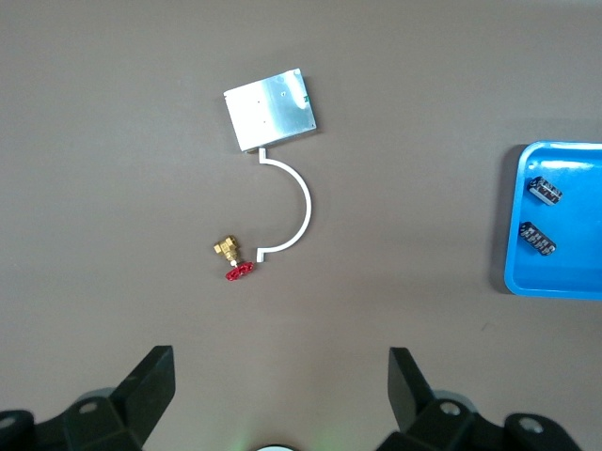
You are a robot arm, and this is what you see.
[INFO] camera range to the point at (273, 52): 61.5 cm.
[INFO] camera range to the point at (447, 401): 10.8 cm.
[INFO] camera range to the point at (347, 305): 67.1 cm.
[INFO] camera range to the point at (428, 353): 67.8 cm.
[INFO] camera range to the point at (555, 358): 67.2 cm.
